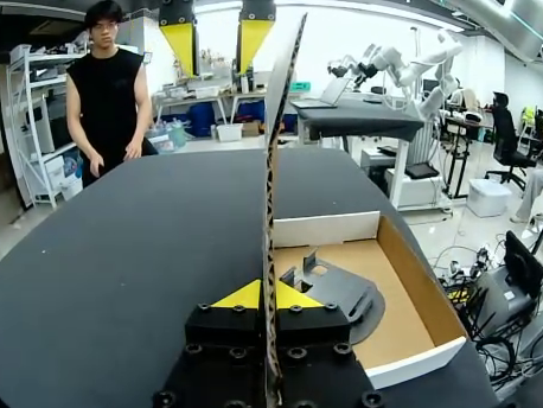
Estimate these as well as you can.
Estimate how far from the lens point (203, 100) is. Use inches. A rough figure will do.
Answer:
about 162 inches
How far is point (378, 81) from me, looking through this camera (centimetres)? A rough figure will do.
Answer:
about 371 centimetres
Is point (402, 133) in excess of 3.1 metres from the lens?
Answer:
no
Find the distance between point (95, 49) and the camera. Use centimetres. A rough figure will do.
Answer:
about 85 centimetres
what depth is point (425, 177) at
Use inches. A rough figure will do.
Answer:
about 62 inches
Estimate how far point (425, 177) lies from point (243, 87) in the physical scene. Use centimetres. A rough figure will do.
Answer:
about 350 centimetres
